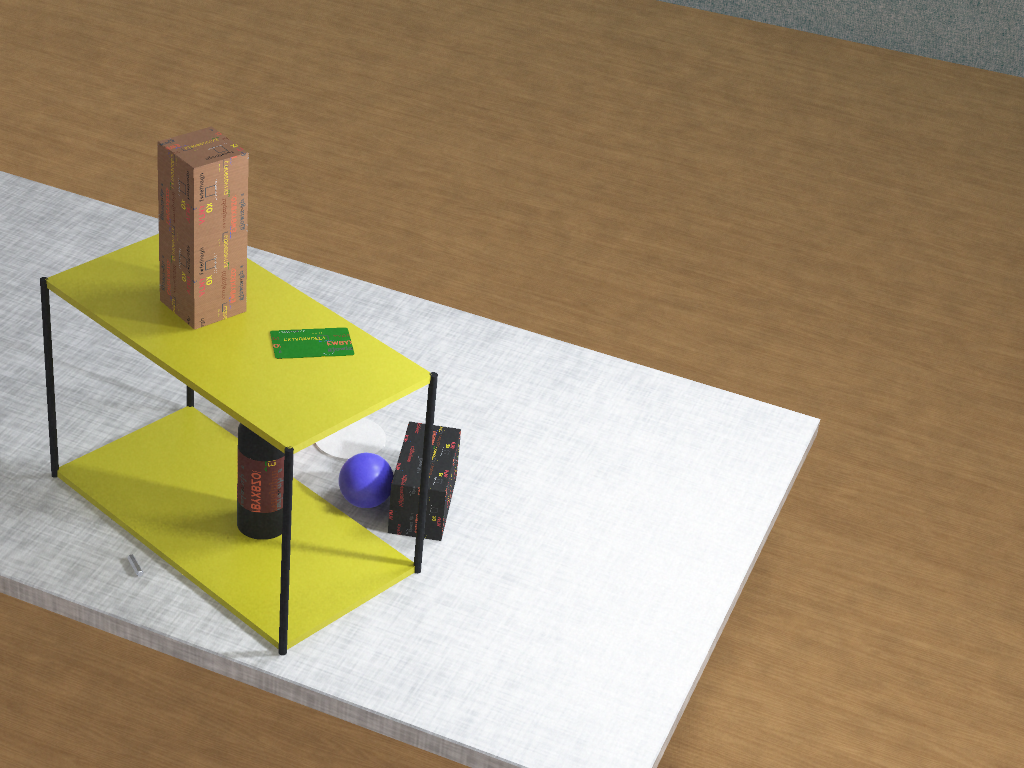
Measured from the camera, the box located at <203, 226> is 2.0 m away.
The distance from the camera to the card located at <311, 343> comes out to 2.0 m.
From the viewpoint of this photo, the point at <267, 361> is 2.0 m away.
